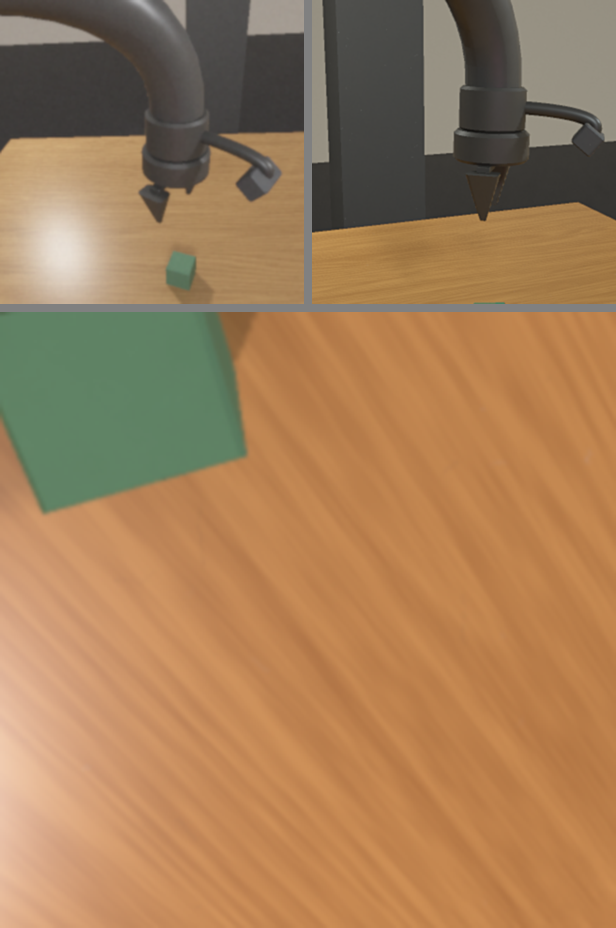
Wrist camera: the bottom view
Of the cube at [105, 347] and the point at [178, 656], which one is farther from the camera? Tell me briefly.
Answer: Probably the point at [178, 656].
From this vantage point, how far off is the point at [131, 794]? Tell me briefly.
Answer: Maybe 297 millimeters.
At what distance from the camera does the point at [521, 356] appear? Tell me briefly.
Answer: Somewhere near 243 millimeters.
